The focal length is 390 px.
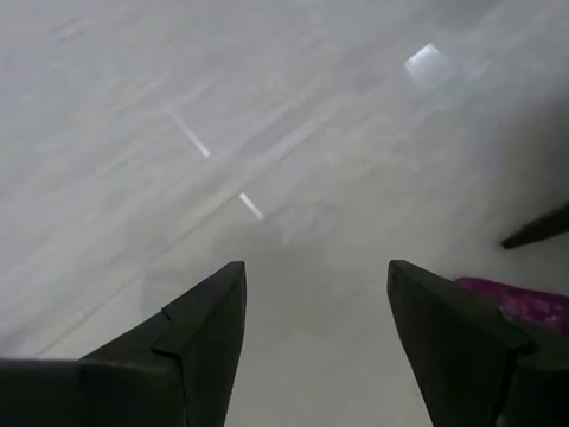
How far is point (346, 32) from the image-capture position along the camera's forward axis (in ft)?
0.608

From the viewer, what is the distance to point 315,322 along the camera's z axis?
172mm

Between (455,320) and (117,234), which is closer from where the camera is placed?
(455,320)

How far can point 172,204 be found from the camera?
17.1 centimetres

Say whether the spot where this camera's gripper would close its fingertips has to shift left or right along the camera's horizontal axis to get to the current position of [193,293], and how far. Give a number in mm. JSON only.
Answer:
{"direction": "left", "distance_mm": 29}

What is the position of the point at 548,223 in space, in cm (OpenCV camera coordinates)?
(11.5, 0.4, 16.7)

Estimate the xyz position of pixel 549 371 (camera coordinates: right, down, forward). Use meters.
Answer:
(0.036, 0.022, 0.052)

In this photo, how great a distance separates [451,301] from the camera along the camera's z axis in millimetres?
78

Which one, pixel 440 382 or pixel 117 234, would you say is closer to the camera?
pixel 440 382

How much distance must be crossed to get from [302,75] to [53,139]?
4.59 inches

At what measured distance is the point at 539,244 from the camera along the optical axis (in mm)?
185

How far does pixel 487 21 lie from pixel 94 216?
0.211 meters

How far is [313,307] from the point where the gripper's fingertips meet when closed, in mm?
67

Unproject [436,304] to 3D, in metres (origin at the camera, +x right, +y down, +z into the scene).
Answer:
(0.032, 0.019, 0.080)

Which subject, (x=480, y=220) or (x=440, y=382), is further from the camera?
(x=480, y=220)

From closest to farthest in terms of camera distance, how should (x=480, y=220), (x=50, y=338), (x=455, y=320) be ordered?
(x=455, y=320) < (x=50, y=338) < (x=480, y=220)

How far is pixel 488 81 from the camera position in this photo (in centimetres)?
18.9

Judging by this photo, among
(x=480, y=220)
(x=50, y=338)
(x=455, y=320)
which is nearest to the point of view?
(x=455, y=320)

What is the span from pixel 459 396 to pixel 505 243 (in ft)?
0.431

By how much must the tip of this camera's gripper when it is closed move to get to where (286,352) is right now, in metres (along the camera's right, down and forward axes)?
(-0.008, 0.042, 0.061)

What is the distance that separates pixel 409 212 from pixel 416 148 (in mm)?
31

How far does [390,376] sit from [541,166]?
125 millimetres

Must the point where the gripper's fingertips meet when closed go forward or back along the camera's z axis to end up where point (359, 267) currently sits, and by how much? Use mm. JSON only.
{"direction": "forward", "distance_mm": 67}

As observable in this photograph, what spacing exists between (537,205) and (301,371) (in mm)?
138

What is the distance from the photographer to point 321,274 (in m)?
0.174

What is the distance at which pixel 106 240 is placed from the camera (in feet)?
0.549

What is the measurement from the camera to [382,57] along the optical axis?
18.6 cm
